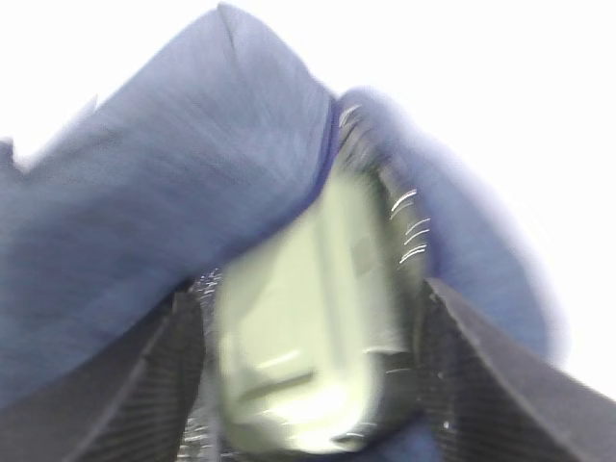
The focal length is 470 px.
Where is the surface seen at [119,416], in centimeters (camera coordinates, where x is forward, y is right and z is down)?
(7.0, -2.8, 3.0)

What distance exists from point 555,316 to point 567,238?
3.5 centimetres

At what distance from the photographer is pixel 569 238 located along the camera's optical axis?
0.207 metres

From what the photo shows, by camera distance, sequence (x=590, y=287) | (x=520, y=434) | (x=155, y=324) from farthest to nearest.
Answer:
(x=590, y=287), (x=155, y=324), (x=520, y=434)

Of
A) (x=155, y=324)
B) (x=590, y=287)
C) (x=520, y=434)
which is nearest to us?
(x=520, y=434)

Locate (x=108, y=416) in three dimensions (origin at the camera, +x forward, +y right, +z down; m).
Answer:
(0.067, -0.028, 0.028)

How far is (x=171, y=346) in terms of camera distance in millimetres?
95

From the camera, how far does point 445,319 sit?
0.097 metres

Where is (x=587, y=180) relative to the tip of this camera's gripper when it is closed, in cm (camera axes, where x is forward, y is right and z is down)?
(8.0, 11.8, -3.9)

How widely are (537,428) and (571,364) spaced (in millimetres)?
168

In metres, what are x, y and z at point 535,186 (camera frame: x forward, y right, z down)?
(0.222, 0.105, -0.013)

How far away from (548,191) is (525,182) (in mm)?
13

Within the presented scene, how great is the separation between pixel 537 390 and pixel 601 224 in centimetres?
15.2

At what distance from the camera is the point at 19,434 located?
61 millimetres

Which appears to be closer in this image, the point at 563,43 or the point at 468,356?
the point at 468,356

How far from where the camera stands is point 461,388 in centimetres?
8.8

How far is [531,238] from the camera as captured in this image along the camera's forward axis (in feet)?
0.732

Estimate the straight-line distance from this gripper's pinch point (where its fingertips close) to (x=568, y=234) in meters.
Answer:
0.144

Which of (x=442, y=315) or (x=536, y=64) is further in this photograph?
(x=536, y=64)

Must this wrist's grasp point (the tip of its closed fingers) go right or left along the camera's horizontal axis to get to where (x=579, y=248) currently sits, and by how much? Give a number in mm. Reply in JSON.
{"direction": "right", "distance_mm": 116}

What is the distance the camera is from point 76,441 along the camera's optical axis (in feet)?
0.195

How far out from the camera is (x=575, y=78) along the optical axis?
0.682ft

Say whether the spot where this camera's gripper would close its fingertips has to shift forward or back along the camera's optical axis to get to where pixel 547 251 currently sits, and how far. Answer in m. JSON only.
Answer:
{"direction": "forward", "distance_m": 0.095}

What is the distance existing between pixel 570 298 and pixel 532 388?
0.154 m

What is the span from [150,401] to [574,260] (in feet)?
0.611

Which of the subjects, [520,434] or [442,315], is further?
[442,315]

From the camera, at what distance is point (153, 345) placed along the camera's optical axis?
8.7 centimetres
